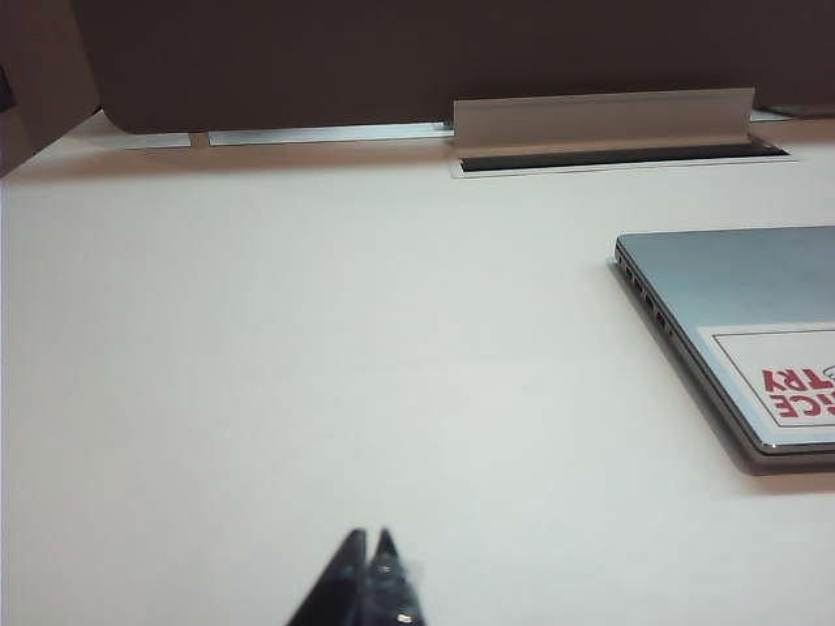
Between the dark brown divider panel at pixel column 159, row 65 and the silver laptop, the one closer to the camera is the silver laptop.
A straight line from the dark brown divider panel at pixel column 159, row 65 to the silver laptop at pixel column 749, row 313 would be 68.8 centimetres long.
